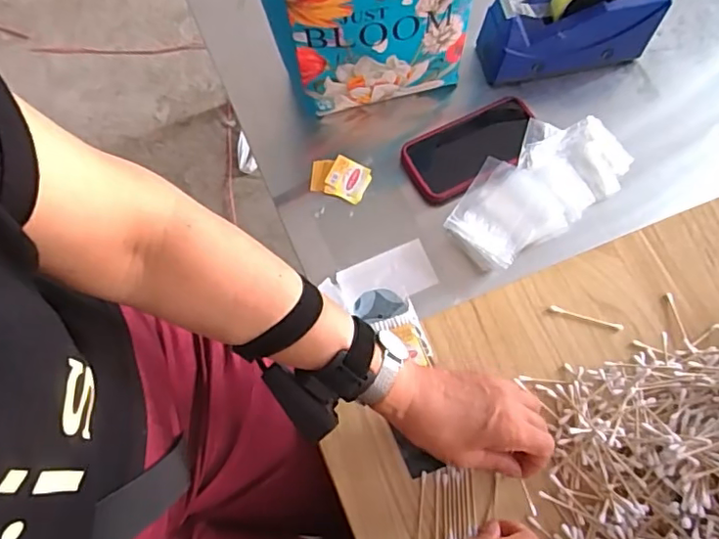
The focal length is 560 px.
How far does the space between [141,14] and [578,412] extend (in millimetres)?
1361

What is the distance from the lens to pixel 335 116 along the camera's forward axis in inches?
28.38

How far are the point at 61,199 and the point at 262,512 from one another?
0.363 meters

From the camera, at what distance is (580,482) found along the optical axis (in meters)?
0.491

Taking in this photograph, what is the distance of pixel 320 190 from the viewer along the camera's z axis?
2.202 ft

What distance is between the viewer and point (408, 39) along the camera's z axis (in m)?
0.610

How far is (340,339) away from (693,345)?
36.5cm

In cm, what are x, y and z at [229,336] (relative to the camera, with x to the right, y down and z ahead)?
(-9.3, 4.9, 40.6)

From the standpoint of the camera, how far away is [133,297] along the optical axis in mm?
386

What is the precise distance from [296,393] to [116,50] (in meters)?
1.203

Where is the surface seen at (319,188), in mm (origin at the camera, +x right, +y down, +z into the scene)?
(-48, -96, 671)

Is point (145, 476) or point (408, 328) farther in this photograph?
point (408, 328)

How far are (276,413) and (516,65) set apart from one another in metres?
0.503

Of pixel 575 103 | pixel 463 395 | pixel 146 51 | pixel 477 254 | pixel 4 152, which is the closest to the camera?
pixel 4 152

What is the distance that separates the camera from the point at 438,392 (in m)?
0.439

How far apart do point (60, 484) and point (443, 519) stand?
332mm

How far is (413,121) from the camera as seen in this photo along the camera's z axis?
748mm

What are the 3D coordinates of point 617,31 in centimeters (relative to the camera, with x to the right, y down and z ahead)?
(31.1, -28.6, 67.3)

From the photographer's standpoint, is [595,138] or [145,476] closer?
[145,476]

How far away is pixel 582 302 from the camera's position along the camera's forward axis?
0.565 m

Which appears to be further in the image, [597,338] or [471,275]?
[471,275]

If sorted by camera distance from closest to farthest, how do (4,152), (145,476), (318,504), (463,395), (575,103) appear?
(4,152) < (145,476) < (463,395) < (318,504) < (575,103)

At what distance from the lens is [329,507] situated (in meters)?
0.541
